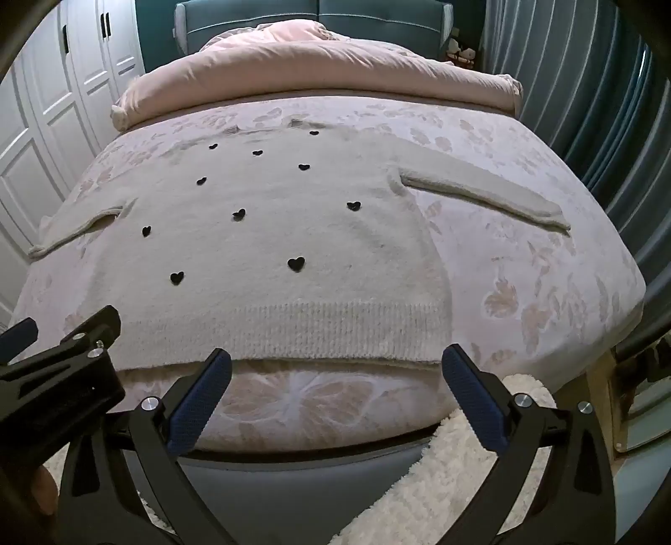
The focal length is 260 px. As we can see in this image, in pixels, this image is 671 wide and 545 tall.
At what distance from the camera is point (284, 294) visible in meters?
0.278

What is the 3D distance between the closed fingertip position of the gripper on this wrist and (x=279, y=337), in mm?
137

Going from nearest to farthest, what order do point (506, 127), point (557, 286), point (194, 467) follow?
point (194, 467)
point (557, 286)
point (506, 127)

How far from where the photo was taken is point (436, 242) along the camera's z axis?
0.352m

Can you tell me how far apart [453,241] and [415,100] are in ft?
2.217

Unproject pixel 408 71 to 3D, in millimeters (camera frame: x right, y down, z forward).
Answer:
(249, -702, 663)

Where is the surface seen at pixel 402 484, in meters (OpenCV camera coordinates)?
(0.067, 0.210, 0.189)

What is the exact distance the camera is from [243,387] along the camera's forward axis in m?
0.235

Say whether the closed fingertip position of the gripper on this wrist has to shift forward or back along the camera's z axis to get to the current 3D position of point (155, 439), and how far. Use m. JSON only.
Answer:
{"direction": "back", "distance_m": 0.081}

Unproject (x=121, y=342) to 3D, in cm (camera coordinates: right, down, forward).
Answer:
(-25.8, 8.2, 22.4)

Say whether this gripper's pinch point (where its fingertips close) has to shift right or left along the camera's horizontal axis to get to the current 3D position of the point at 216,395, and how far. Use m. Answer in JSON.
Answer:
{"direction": "left", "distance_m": 0.050}

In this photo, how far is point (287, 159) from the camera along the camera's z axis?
1.410 ft

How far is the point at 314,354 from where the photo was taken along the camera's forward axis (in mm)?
244

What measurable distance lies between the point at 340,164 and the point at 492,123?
2.395ft

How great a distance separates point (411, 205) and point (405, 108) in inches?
20.13

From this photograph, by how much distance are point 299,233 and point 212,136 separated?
0.410m

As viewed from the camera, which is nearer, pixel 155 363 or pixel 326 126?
pixel 155 363

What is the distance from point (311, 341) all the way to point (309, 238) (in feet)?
0.436

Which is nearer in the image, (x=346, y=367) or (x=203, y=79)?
(x=346, y=367)

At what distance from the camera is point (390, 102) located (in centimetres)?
67.3

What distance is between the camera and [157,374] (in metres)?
0.221

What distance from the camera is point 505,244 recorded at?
0.358 meters

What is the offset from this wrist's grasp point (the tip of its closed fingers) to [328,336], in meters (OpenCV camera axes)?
(-0.009, 0.025, 0.126)

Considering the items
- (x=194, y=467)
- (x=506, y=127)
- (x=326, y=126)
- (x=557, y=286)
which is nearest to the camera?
(x=194, y=467)

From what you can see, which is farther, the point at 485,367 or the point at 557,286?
the point at 557,286

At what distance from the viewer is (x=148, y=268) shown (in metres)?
0.287

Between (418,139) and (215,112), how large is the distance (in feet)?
1.972
